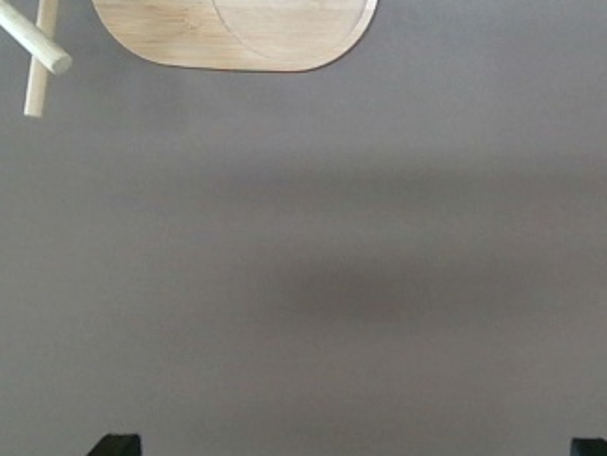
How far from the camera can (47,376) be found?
66.4 centimetres

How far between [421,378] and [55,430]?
1.059 ft

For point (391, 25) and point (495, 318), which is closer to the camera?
point (391, 25)

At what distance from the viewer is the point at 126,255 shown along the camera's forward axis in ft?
2.040

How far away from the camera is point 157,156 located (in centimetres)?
59.4

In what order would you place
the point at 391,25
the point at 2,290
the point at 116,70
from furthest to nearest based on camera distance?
the point at 2,290 > the point at 116,70 > the point at 391,25

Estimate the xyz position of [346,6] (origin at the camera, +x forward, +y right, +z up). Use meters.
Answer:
(0.530, 0.032, 0.165)

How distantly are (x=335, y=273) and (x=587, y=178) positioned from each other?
217 mm

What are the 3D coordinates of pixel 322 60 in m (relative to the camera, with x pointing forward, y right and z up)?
(0.547, 0.015, 0.127)

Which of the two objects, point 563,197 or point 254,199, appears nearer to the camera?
point 563,197

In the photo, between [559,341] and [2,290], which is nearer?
[559,341]

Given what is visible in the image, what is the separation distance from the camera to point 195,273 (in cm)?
61.8

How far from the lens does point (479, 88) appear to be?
540 mm

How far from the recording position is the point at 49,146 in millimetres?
605

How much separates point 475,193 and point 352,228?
0.338 feet

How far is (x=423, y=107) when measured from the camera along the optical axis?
1.808 feet

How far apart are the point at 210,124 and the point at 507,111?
232 millimetres

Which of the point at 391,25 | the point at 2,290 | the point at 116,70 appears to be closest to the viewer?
the point at 391,25

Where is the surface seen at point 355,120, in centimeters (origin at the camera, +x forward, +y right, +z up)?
(56.2, 4.1, 8.4)

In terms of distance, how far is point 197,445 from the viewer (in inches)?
26.11

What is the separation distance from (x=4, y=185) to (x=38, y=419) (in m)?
0.208

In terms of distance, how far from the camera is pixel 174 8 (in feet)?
1.806

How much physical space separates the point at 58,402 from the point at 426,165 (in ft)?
1.243
